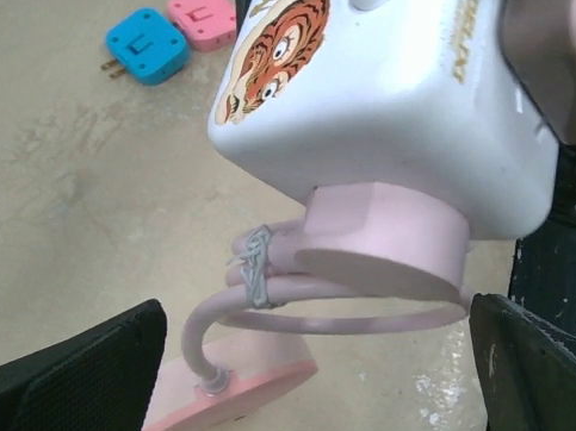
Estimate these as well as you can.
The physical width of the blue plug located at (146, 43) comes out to 7 cm.
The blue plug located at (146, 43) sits 45 cm from the camera.
